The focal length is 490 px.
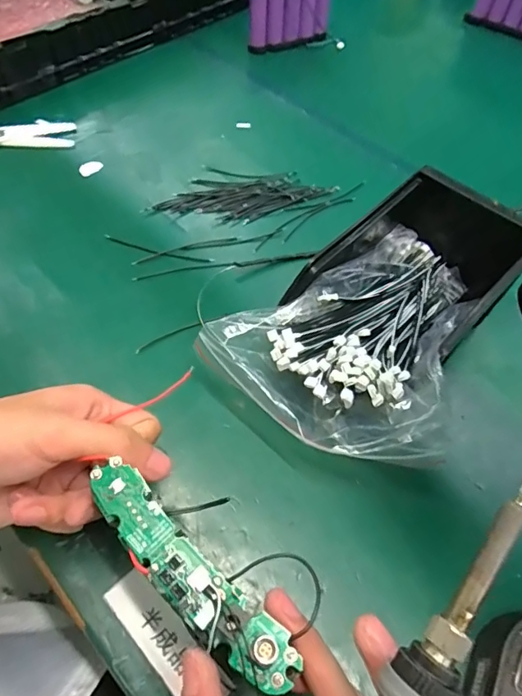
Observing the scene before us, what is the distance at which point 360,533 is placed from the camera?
30.3 centimetres

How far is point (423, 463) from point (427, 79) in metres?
0.571

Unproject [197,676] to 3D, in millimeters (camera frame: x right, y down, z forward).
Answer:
(-24, 124, 181)

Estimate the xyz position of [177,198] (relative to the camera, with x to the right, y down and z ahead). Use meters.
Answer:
(-0.079, -0.141, 0.458)

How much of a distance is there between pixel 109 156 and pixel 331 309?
0.311 meters

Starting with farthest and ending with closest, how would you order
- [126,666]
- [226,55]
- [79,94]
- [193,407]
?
[226,55] → [79,94] → [193,407] → [126,666]

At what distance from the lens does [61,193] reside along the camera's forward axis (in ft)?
1.509

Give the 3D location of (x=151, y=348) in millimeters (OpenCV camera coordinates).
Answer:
(-83, 1, 364)

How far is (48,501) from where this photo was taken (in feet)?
0.771

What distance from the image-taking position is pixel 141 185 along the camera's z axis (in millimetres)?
474

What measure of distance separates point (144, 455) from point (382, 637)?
0.439ft

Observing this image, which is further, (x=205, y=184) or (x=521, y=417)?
(x=205, y=184)

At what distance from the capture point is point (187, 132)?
1.749 feet

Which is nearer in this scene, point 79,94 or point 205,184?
point 205,184

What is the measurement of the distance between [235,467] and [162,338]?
4.56 inches

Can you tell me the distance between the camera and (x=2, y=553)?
1006 millimetres

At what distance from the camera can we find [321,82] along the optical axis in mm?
613

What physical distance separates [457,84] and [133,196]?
0.485 m

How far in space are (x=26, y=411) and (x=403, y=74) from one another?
636 millimetres

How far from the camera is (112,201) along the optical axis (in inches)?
17.81

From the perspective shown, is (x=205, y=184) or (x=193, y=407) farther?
(x=205, y=184)

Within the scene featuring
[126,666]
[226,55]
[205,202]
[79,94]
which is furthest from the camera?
[226,55]

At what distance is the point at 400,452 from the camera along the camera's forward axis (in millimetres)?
284
